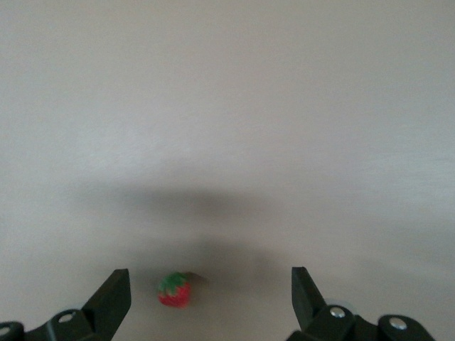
- Work out how far left or right the strawberry at (174, 290) is from the claw. Give it in centimeters. No need to be exact. Leave out the unit. Use signs: + is right.
= -4
- Find the depth of the strawberry at (174, 290). Give it in centimeters. No need to be exact. Leave out the unit.
= 25
- Give the up/down error between the gripper's forward axis and the strawberry at (174, 290), measured in the wrist camera view. Give it in centimeters. No need to be exact. Leave out the unit. Count down as positive.
= 6
